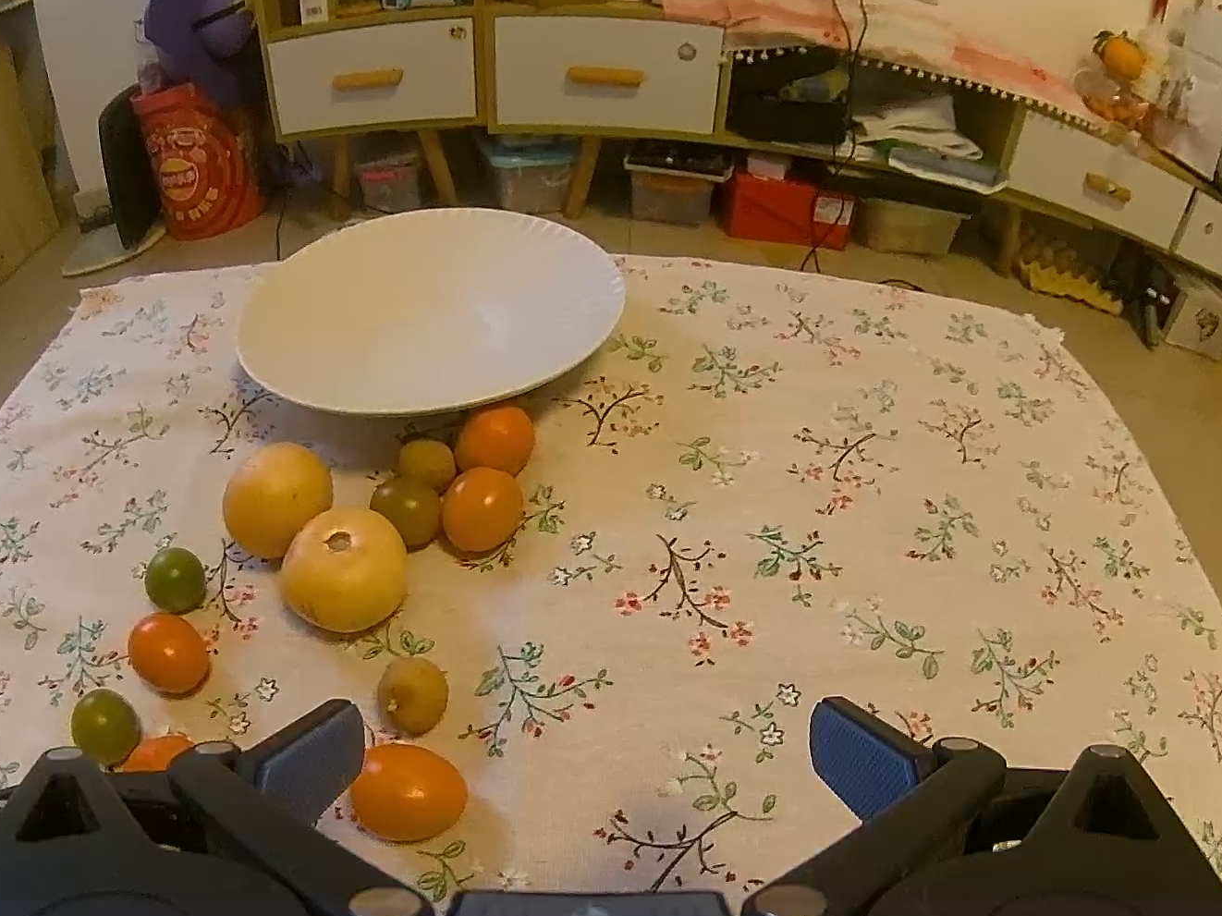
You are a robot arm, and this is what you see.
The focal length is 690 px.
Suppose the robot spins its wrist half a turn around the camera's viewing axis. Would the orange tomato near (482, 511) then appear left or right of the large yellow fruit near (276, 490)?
left

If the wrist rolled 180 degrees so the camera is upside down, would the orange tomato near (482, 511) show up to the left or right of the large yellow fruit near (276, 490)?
left

